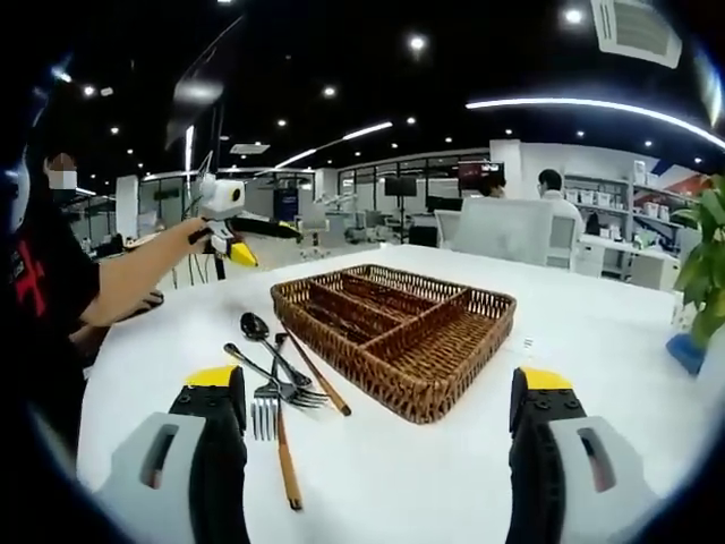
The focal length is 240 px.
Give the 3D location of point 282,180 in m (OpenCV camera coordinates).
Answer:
(-2.302, -2.050, 5.392)

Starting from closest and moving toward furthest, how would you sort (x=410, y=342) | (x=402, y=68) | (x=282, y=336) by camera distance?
(x=410, y=342) → (x=282, y=336) → (x=402, y=68)

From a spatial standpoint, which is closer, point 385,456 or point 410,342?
point 385,456

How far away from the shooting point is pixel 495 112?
10.976ft

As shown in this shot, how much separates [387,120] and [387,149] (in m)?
1.32

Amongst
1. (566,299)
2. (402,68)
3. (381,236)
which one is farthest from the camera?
(381,236)

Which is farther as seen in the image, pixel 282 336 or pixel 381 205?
pixel 381 205

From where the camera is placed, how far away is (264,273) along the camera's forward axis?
26.82 inches

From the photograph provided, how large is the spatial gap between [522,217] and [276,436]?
1.05 metres

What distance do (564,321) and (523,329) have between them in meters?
0.12

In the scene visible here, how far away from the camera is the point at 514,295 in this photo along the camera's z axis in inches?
19.81

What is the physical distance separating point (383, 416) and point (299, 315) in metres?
0.18

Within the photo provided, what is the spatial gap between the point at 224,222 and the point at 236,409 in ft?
1.19

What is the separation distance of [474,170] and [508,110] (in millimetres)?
1894

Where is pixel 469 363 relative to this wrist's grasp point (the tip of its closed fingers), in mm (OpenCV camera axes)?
(79, 40, 75)

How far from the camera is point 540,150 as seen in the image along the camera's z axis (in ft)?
11.72

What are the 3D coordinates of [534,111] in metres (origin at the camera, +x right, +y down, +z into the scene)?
(2.787, -2.663, 2.872)

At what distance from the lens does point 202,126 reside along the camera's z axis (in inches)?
123.80

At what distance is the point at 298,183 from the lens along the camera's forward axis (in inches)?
217.28

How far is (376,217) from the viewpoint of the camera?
5559mm

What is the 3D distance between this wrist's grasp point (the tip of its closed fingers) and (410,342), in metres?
0.18

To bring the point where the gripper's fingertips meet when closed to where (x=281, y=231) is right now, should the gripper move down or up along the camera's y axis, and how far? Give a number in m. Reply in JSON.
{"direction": "up", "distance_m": 0.114}

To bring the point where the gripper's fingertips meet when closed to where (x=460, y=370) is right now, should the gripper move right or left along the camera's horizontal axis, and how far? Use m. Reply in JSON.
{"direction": "right", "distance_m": 0.064}

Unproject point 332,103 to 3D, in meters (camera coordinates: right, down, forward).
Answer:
(-0.757, -2.821, 3.509)

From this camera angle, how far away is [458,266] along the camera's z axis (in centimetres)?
76.0

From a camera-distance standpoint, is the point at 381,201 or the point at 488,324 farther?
the point at 381,201

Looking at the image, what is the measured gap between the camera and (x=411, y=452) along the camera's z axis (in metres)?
0.15
